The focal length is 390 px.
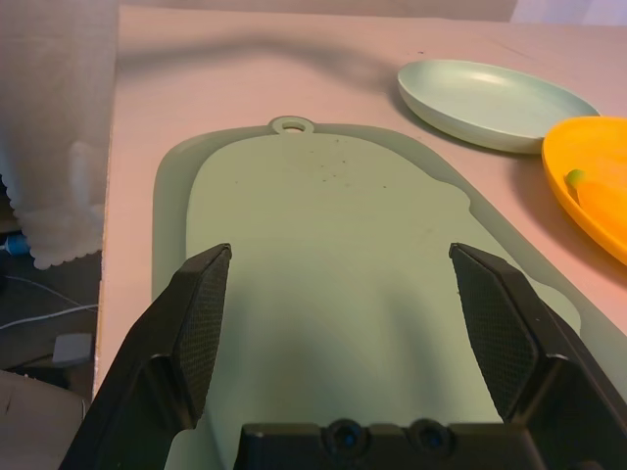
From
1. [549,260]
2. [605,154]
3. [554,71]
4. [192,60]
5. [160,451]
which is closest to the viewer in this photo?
[160,451]

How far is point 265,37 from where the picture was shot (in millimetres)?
493

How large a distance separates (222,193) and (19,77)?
0.855 metres

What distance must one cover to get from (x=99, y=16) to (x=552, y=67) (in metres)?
0.847

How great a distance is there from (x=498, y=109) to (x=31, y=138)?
0.971 metres

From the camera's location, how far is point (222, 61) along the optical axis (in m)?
0.409

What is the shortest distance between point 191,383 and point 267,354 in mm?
79

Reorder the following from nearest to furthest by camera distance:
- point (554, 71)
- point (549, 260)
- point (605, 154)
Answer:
point (549, 260) → point (605, 154) → point (554, 71)

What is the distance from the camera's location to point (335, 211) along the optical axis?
236 millimetres

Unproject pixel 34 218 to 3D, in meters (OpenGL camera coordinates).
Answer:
(-0.704, 0.041, -0.986)

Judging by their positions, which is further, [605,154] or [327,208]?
[605,154]

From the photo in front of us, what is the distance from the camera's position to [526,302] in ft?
0.297

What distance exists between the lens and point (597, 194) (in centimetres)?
24.7

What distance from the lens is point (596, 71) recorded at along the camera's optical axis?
0.539 metres

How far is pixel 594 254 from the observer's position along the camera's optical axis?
9.27 inches

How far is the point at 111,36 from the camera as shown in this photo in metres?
0.828

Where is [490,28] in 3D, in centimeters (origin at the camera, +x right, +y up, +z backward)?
(32.5, 36.7, -68.1)

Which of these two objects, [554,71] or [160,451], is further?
[554,71]

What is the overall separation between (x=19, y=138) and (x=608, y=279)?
108.5 cm

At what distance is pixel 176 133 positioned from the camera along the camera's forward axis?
0.287 meters

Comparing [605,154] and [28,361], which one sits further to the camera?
[28,361]

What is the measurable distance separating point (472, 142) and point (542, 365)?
0.933 feet

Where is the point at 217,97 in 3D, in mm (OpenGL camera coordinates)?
(-80, 121, -340)
